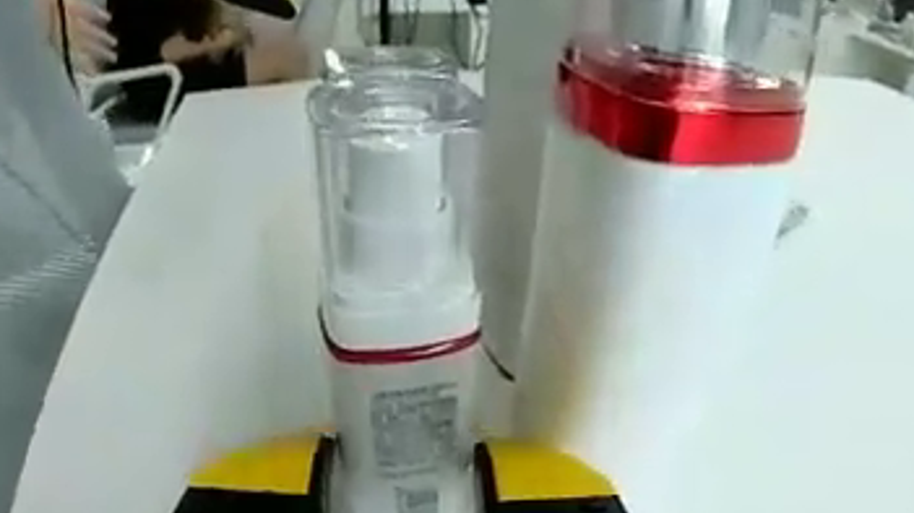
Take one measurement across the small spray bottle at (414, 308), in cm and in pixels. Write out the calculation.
True size ≈ 2.7 cm
Opposite edges: (321, 308), (477, 308)
Size in the image = 477 − 321 = 156 px
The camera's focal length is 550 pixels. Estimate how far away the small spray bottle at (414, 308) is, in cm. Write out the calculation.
Depth = focal length × true size ÷ size in the image = 550 × 2.7 ÷ 156 = 9.5 cm
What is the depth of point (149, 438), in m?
0.159
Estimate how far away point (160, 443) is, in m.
0.157
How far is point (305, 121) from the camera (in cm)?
45.9
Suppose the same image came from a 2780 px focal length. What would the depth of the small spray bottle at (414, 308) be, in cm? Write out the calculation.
Depth = focal length × true size ÷ size in the image = 2780 × 2.7 ÷ 156 = 48.1 cm
